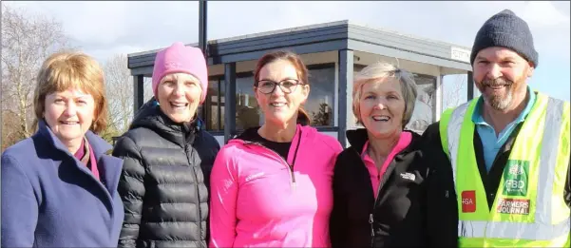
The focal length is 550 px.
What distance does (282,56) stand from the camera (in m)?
3.07

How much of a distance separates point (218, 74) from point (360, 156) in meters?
13.3

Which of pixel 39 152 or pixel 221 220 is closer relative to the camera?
pixel 39 152

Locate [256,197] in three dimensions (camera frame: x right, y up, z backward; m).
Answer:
(-0.15, -0.38, -2.81)

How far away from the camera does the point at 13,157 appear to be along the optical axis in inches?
91.9

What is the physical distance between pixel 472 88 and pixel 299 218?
1279cm

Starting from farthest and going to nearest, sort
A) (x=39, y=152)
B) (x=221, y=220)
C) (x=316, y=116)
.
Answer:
(x=316, y=116) > (x=221, y=220) > (x=39, y=152)

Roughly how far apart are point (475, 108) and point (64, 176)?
210 cm

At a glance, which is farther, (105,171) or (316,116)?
(316,116)

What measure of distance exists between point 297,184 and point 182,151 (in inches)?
25.7

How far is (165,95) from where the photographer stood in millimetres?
3008

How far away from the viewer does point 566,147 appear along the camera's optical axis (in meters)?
2.61

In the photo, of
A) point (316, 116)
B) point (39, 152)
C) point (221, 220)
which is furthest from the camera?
point (316, 116)

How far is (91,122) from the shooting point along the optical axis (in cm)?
274

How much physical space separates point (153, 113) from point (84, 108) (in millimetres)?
480

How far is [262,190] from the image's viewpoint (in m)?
2.82

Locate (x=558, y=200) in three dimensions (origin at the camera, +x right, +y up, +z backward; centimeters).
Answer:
(129, -36, -258)

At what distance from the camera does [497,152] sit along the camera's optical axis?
9.02ft

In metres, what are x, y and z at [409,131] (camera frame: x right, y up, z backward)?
(0.71, -0.04, -3.09)

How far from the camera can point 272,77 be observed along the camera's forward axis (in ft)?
9.90

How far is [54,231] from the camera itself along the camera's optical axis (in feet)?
7.76

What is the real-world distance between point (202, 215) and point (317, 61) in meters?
11.1

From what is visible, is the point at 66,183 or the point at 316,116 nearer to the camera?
the point at 66,183
